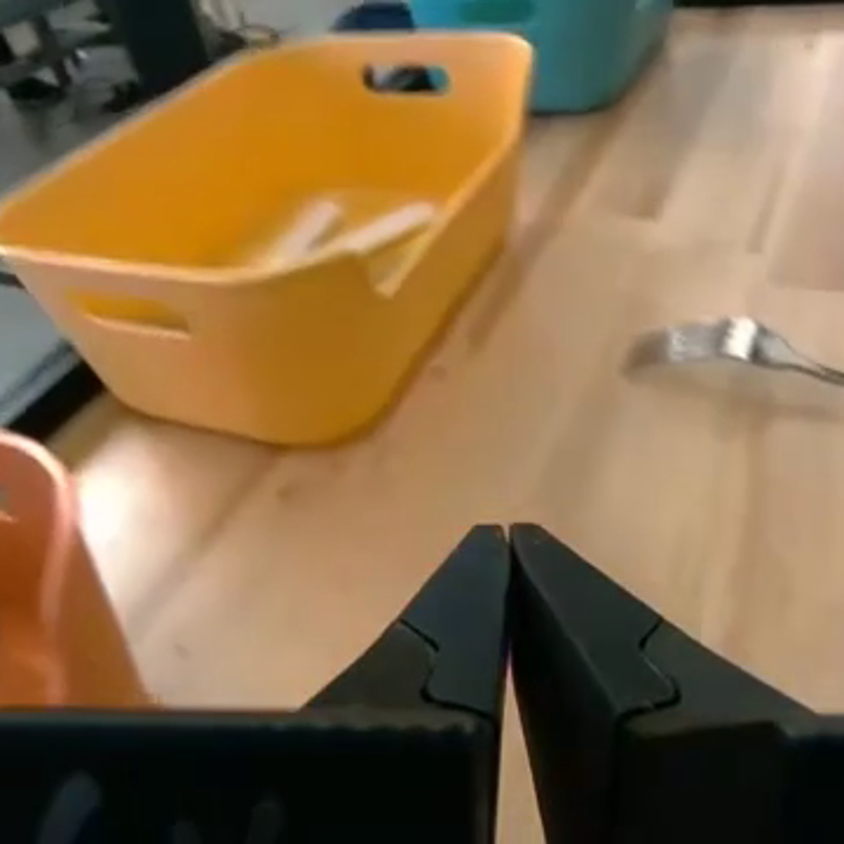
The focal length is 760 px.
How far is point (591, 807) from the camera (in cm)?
6.7
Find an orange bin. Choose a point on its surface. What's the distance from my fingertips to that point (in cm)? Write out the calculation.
Where the fingertips would meet: pixel (514, 561), depth ≈ 11.0 cm
Orange bin: pixel (242, 343), depth ≈ 22.3 cm
Ahead = object depth - fingertip depth = 22.3 - 11.0 = 11.3 cm
Right of the fingertips ≈ -6.9 cm
Down from the fingertips ≈ -4.4 cm
Distance = √(ahead² + right² + down²) = √(11.3² + (-6.9)² + (-4.4)²) = 14.0 cm
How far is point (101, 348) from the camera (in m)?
0.26
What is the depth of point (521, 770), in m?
0.18
